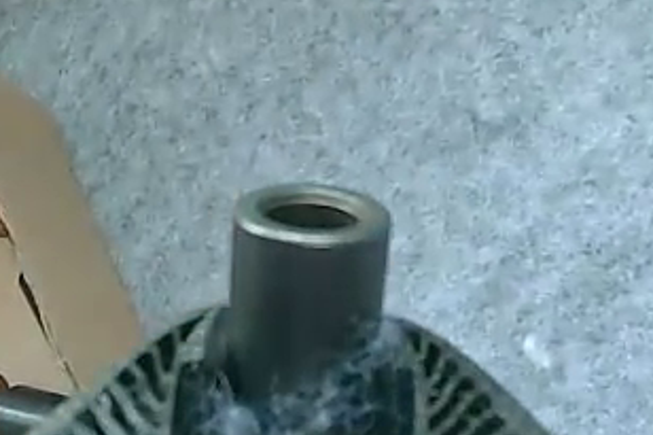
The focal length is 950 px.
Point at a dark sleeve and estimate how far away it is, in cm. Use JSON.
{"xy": [310, 262], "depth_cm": 10.7}
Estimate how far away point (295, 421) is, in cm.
11.2
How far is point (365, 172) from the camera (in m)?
0.27
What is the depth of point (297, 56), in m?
0.30
